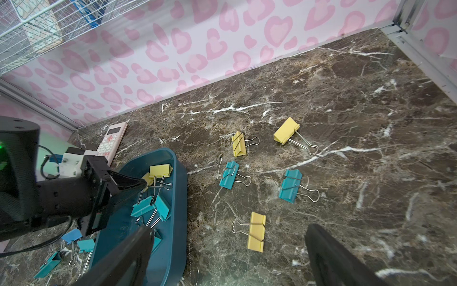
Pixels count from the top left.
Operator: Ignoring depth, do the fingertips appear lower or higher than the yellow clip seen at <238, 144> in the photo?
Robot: Lower
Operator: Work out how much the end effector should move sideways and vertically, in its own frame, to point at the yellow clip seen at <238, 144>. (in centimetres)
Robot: 2.3 centimetres right and 6.6 centimetres down
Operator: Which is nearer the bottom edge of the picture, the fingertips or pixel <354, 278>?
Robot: Pixel <354, 278>
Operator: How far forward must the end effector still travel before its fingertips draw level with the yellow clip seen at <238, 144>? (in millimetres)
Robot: About 241 millimetres
